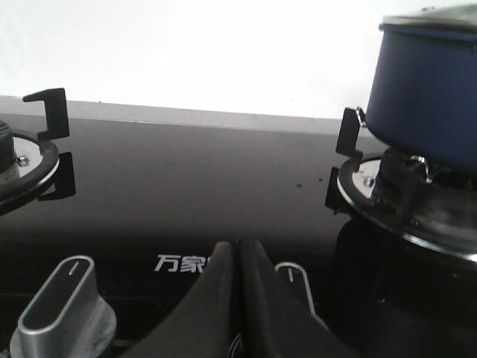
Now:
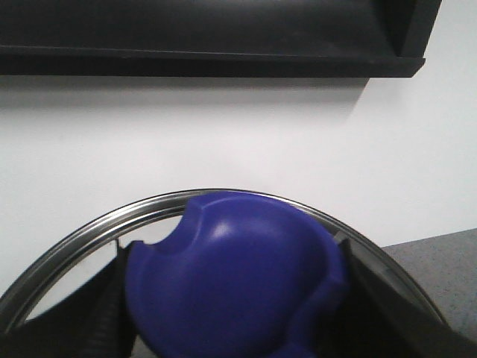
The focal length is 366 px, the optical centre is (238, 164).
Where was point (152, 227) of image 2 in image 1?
out of view
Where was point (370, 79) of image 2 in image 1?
out of view
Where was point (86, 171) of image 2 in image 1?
out of view
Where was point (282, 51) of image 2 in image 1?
out of view
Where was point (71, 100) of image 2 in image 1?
out of view
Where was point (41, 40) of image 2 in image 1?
out of view
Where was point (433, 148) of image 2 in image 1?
out of view
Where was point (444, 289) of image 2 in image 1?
out of view
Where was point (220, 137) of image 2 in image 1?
out of view
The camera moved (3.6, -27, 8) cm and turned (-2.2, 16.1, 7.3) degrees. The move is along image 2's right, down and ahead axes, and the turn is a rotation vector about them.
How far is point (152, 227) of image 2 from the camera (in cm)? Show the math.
In image 1: out of view, so can't triangulate
Depth by eye ≈ 17.4 cm
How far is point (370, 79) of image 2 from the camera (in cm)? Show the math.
In image 1: out of view, so can't triangulate
Depth by eye ≈ 46.5 cm
